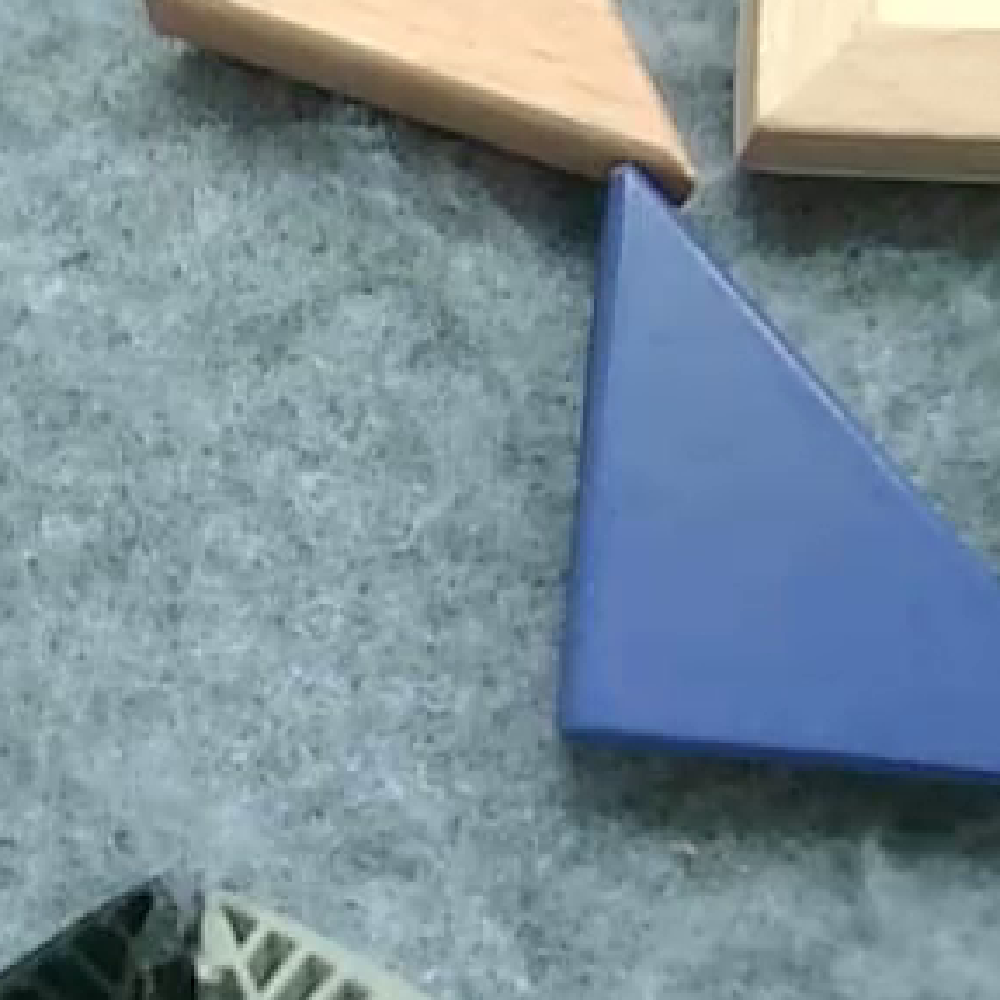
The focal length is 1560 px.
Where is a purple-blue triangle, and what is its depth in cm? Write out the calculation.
Pixel: (769, 602)
Opposite edges: (599, 738), (898, 474)
Span in the image = sqrt((898 - 599)**2 + (738 - 474)**2) = 399 px
Actual span ~ 3.1 cm
Distance = focal length * actual span / span in the image = 1560 * 3.1 / 399 = 12.1 cm
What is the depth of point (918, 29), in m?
0.125
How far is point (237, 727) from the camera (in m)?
0.134
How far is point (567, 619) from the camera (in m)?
0.124
